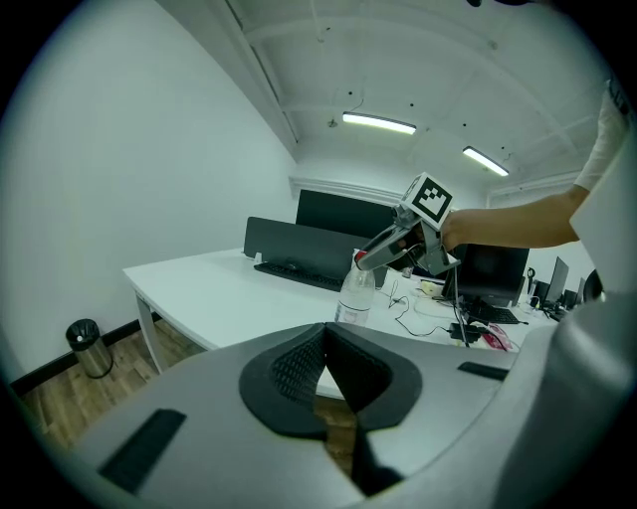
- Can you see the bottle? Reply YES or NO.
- YES
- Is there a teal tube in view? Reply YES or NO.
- NO
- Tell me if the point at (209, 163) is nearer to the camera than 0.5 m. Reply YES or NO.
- NO
